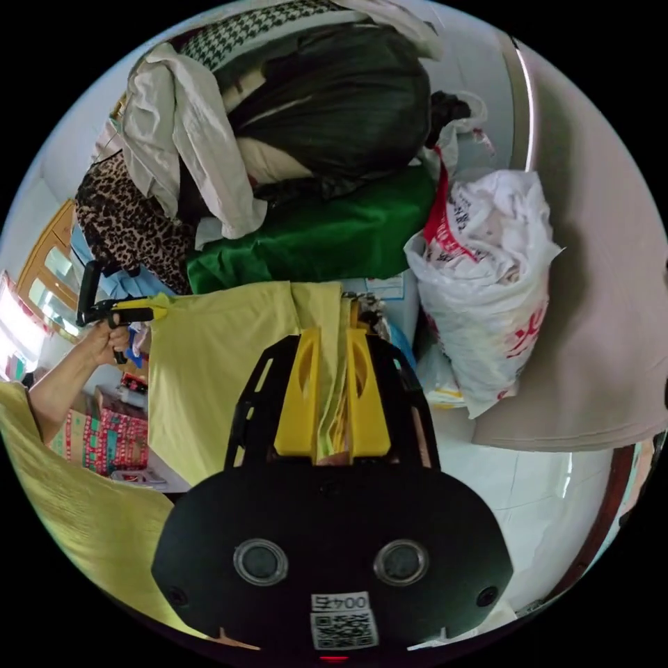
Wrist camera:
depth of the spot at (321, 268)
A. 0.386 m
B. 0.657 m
A

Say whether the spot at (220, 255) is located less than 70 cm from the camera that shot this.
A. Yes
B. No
A

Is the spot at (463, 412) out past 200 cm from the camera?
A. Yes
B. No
B

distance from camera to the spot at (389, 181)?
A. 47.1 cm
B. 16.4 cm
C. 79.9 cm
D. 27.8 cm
D

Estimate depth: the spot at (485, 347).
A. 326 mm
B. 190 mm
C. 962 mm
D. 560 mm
A

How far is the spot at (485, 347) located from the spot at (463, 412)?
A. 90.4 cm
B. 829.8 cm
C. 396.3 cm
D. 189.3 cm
A

